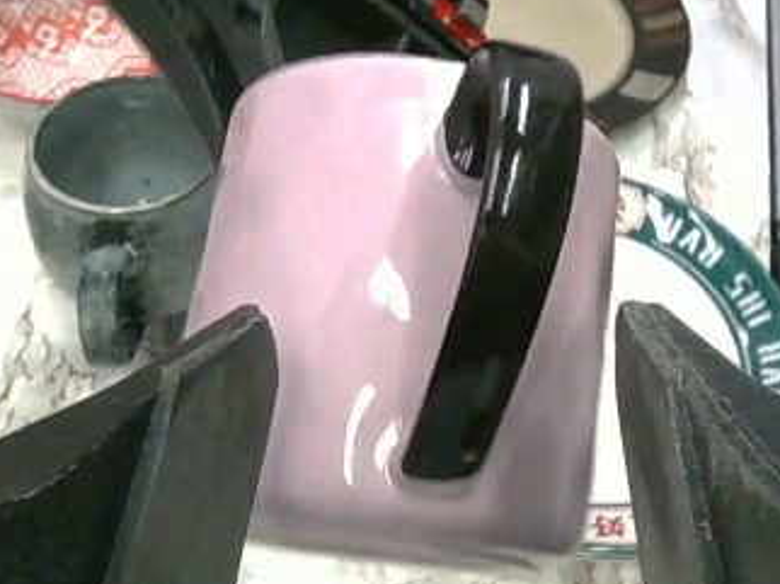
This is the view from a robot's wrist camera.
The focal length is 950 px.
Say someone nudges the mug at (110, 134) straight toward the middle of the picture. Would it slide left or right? right
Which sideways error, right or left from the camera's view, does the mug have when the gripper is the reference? left
